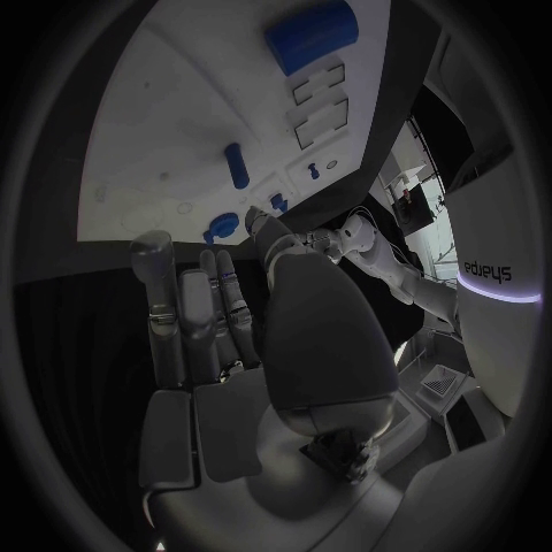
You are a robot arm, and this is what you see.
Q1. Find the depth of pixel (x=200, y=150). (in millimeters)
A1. around 118 mm

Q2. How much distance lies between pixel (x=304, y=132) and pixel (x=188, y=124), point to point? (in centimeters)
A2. around 11.9 cm

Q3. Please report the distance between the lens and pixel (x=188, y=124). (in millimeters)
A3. around 89 mm

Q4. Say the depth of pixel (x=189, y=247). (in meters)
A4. around 0.309 m

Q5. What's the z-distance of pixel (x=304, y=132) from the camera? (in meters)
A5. around 0.143 m

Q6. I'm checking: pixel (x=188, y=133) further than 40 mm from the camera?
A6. yes

